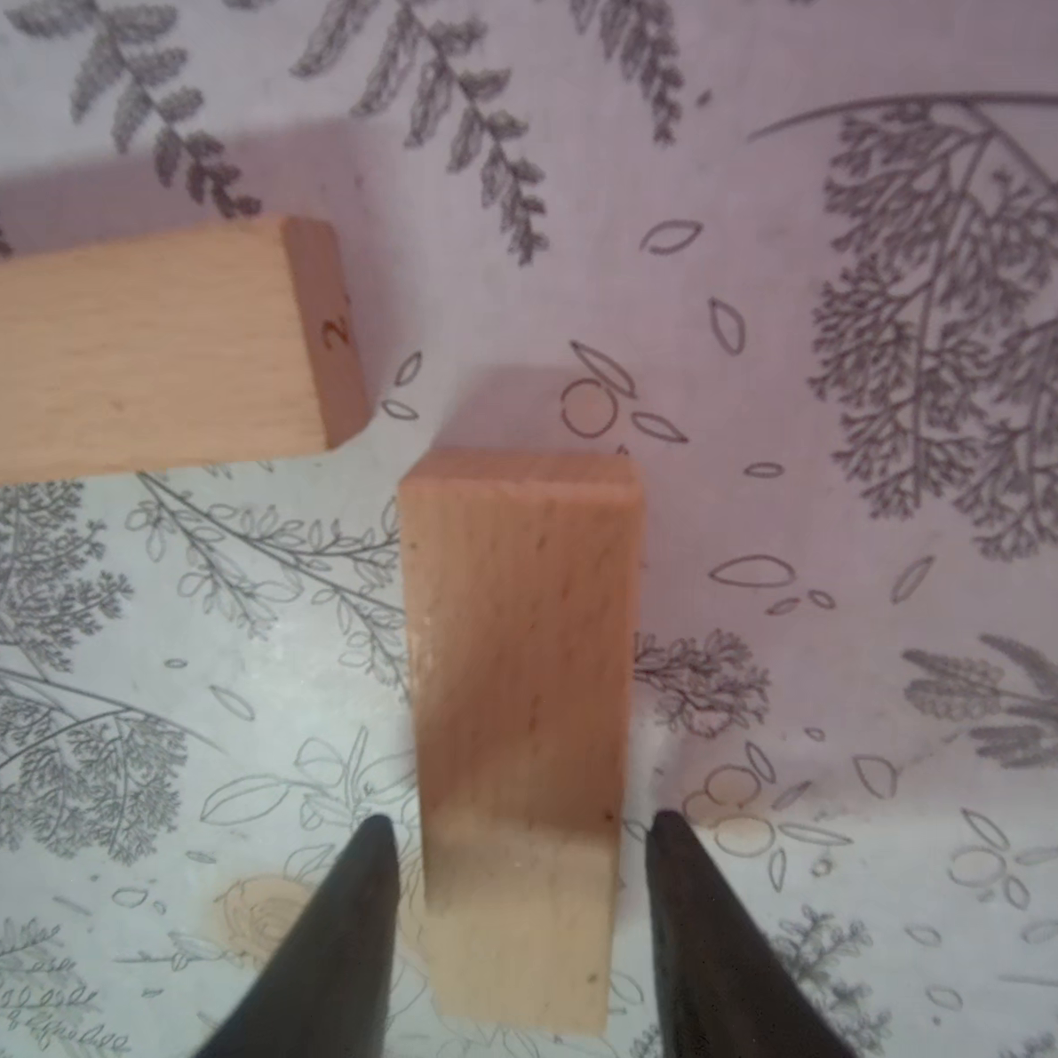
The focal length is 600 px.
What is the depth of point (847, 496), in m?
0.080
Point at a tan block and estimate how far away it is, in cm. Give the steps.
Position in the image: (521, 695)
Edge pixels: (415, 739), (627, 744)
Size in the image = √((627 − 415)² + (744 − 739)²) = 212 px
True size ≈ 2.9 cm
Depth = focal length × true size / size in the image = 600 × 2.9 / 212 = 8.2 cm
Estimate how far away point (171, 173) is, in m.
0.075
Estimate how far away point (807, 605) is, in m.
0.085
